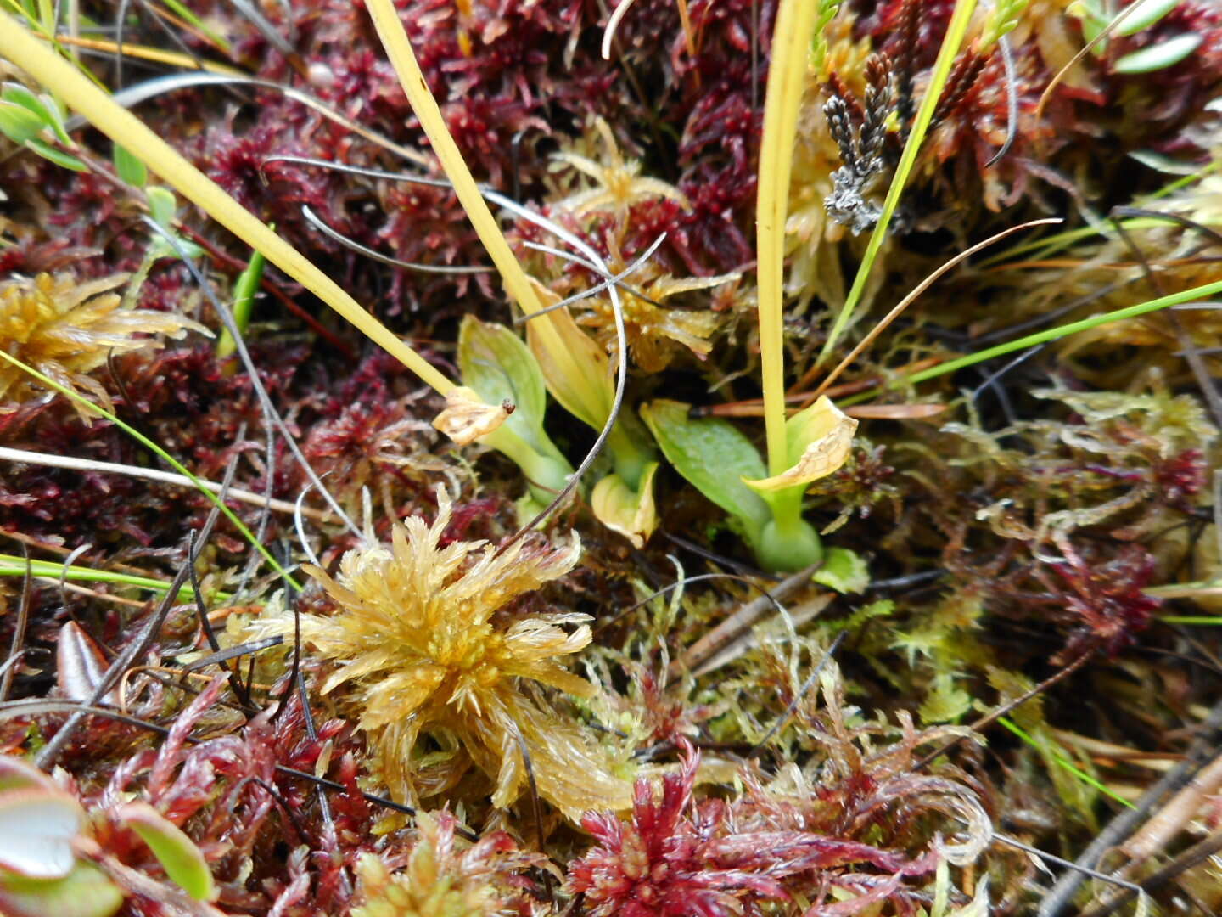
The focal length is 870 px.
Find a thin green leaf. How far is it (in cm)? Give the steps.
Position in the image: (711, 460)
Edges: (654, 402), (769, 519)
Size in the image = sqrt((769 - 654)**2 + (519 - 402)**2) = 164 px
Real size ~ 1.2 cm
Distance from the camera = focal length * real size / size in the image = 870 * 1.2 / 164 = 6.4 cm
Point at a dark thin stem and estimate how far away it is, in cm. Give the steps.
Position in the image: (252, 371)
Edges: (147, 216), (357, 537)
Size in the image = sqrt((357 - 147)**2 + (537 - 216)**2) = 384 px
Real size ~ 2.7 cm
Distance from the camera = focal length * real size / size in the image = 870 * 2.7 / 384 = 6.1 cm
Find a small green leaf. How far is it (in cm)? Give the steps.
Position in the image: (514, 386)
Edges: (473, 316), (554, 492)
Size in the image = sqrt((554 - 473)**2 + (492 - 316)**2) = 194 px
Real size ~ 1.4 cm
Distance from the camera = focal length * real size / size in the image = 870 * 1.4 / 194 = 6.3 cm
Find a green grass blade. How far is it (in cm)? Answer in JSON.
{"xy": [1064, 763], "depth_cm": 5.4}
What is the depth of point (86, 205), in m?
0.069
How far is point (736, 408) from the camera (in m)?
0.064
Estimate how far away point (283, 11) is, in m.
0.073
